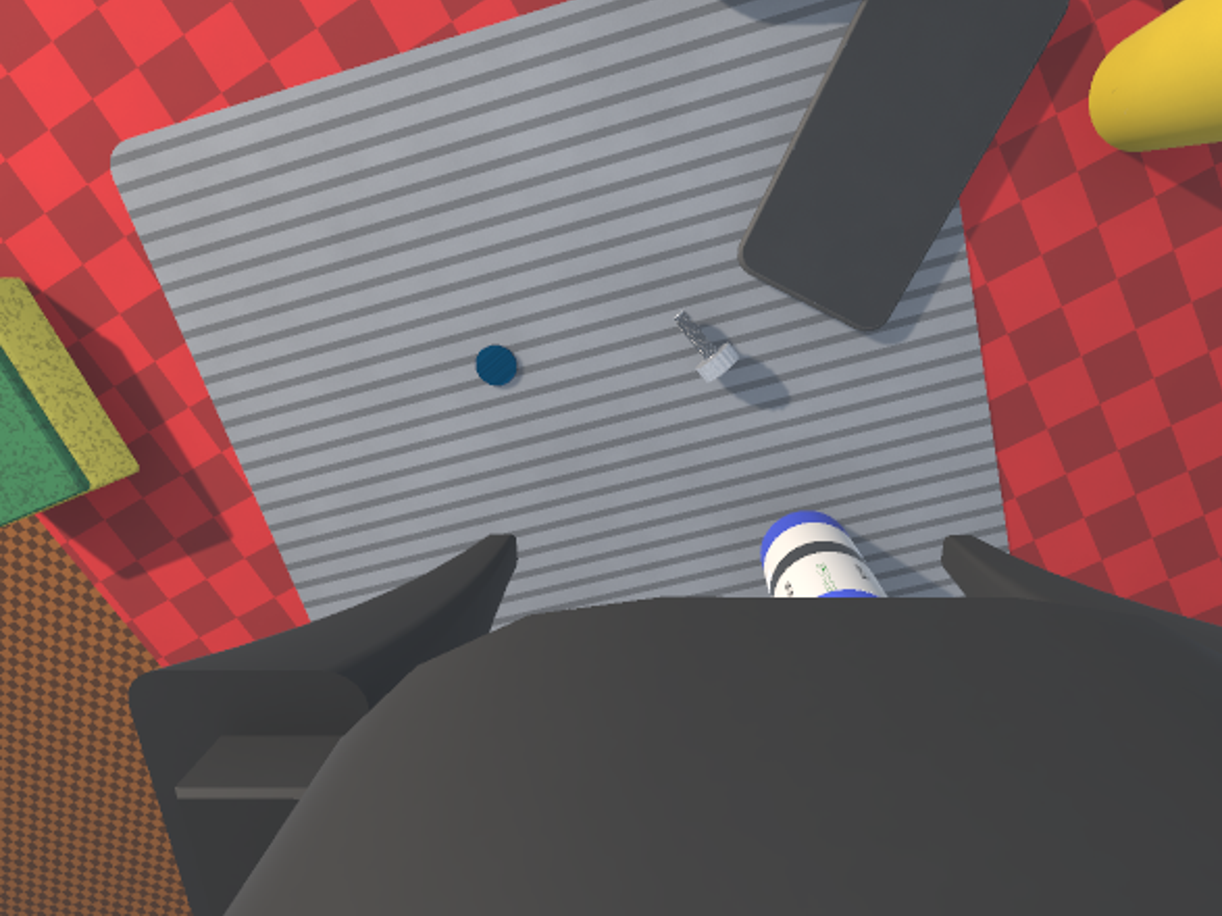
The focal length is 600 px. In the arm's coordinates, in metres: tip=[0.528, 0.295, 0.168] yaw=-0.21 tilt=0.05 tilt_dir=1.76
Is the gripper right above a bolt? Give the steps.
Bolt: at (706, 350)
Spot straight below the gripper: (698, 369)
Offset right in the picture: about 0.004 m
Offset up in the picture: about 0.008 m
Picture right, in the arm's axes = (cos(yaw), sin(yaw)) = (cos(-0.21), sin(-0.21)) = (0.978, -0.208)
Picture up, in the arm's axes = (-sin(yaw), cos(yaw)) = (0.208, 0.978)
Move = offset right * picture right + offset up * picture up = 0.004 * (0.978, -0.208) + 0.008 * (0.208, 0.978) = (0.006, 0.007) m
New position = tip + move = (0.528, 0.295) + (0.006, 0.007) = (0.534, 0.302) m
Length of the move = sqrt(0.006^2 + 0.007^2) = 0.009 m
Lined up (within 0.02 m)? 0.009 < 0.02, so yes
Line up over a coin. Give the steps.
Coin: at (496, 365)
Spot straight below the gripper: (698, 369)
Offset right in the picture: about -0.096 m
Offset up in the picture: about 0.000 m
Picture right, in the arm's axes = (cos(yaw), sin(yaw)) = (cos(-0.21), sin(-0.21)) = (0.978, -0.208)
Picture up, in the arm's axes = (-sin(yaw), cos(yaw)) = (0.208, 0.978)
Move = offset right * picture right + offset up * picture up = -0.096 * (0.978, -0.208) + 0.000 * (0.208, 0.978) = (-0.094, 0.020) m
New position = tip + move = (0.528, 0.295) + (-0.094, 0.020) = (0.434, 0.315) m
Length of the move = sqrt((-0.094)^2 + 0.020^2) = 0.096 m
Lined up before moving (within 0.02 m)? 0.096 >= 0.02, so no
